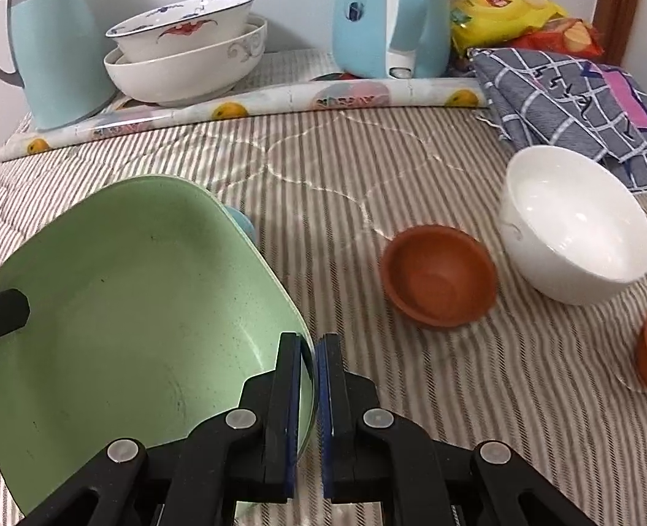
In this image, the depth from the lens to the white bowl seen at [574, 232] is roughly 9.5in.
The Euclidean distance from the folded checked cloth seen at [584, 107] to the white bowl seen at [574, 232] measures 7.5in.
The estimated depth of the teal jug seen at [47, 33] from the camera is 11.3in.
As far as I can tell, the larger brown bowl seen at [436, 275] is 9.1in from the camera.
